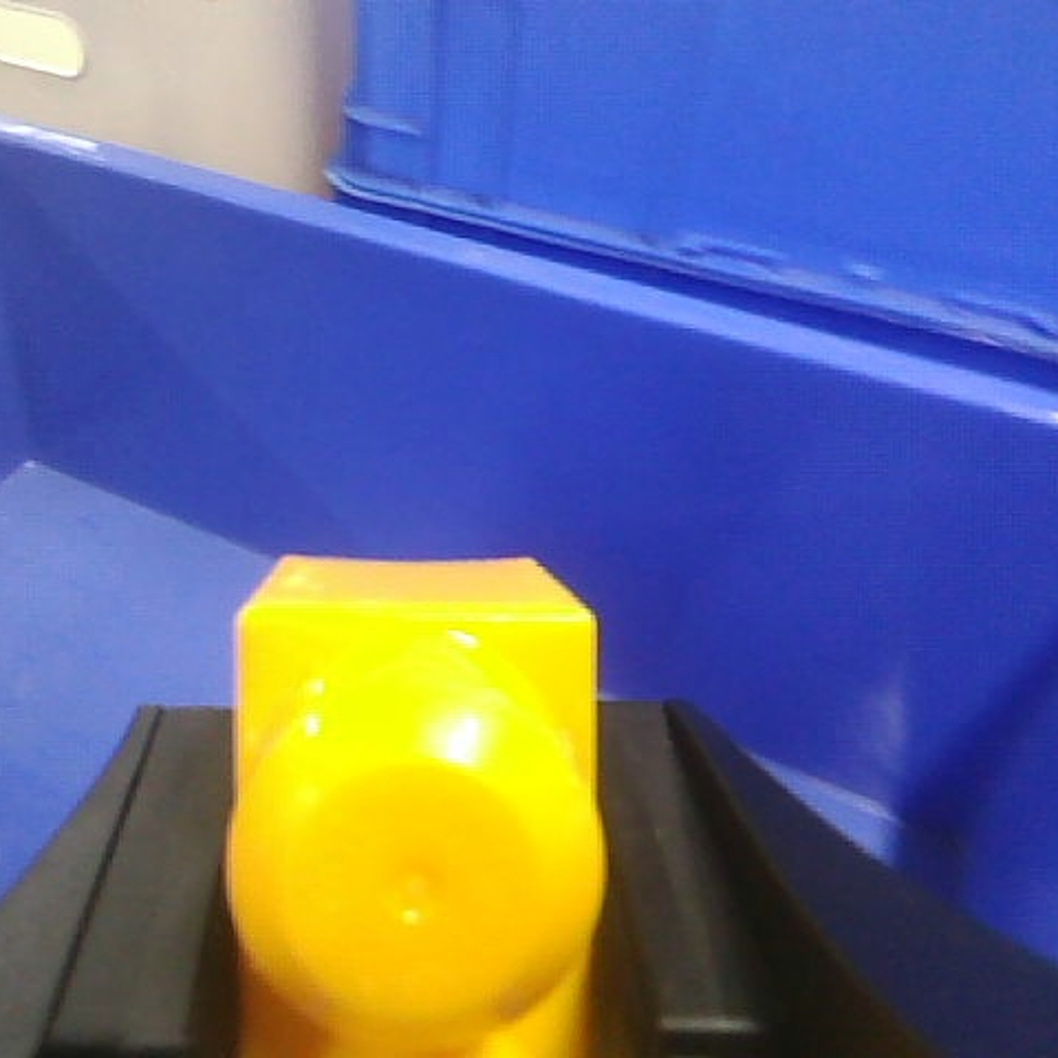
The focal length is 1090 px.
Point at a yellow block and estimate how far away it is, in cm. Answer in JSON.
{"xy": [415, 849], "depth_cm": 7.5}
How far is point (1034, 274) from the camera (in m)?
0.35
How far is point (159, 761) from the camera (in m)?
0.11
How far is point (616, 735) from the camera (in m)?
0.11
